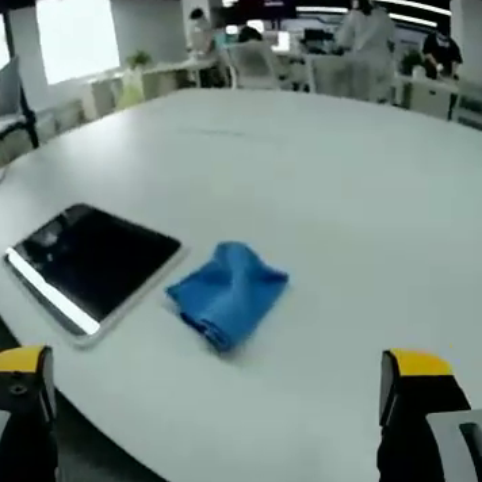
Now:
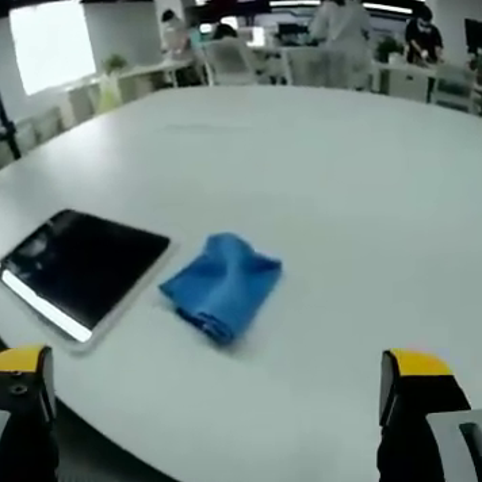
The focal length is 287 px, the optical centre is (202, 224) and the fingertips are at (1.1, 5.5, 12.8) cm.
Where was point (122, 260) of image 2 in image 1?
[133, 256]
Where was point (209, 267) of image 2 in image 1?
[216, 274]
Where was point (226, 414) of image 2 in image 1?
[221, 419]
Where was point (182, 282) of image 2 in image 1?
[187, 287]
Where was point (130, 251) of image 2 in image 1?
[142, 248]
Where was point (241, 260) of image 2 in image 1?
[247, 270]
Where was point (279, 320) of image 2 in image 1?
[281, 331]
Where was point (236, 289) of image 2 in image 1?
[240, 298]
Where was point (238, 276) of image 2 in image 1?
[244, 286]
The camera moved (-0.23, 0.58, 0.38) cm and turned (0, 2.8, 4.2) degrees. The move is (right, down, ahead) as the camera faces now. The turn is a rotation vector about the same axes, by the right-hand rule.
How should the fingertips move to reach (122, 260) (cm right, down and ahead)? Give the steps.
Same point in image 1: (133, 256)
Lens distortion: small
Without the rotation = (133, 256) rotated by (0, -2.8, -4.2) degrees = (121, 262)
Disparity in y = 262 - 260 = 2 px, too small to triangulate
Depth ≈ 29.7 cm
Right of the camera ≈ -8.6 cm
Down from the camera ≈ 3.8 cm
Offset = (right, down, depth) - fingertips = (-8.6, 3.8, 29.7) - (1.1, 5.5, 12.8) = (-9.7, -1.7, 16.9) cm
If I closed now, would that point be between the fingertips? no
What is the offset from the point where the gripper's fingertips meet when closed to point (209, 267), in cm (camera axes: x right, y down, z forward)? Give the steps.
Same point in image 1: (216, 274)
Lens distortion: small
Without the rotation = (216, 274) rotated by (0, -2.8, -4.2) degrees = (206, 273)
Disparity in y = 273 - 267 = 6 px, too small to triangulate
Depth ≈ 26.3 cm
Right of the camera = (x - centre x) * depth / focal length = (209 - 202) * 26.3 / 287 = 0.6 cm
Down from the camera = (y - centre y) * depth / focal length = (267 - 224) * 26.3 / 287 = 3.9 cm
Offset = (right, down, depth) - fingertips = (0.6, 3.9, 26.3) - (1.1, 5.5, 12.8) = (-0.5, -1.6, 13.5) cm
If I closed now, would that point be between the fingertips? no
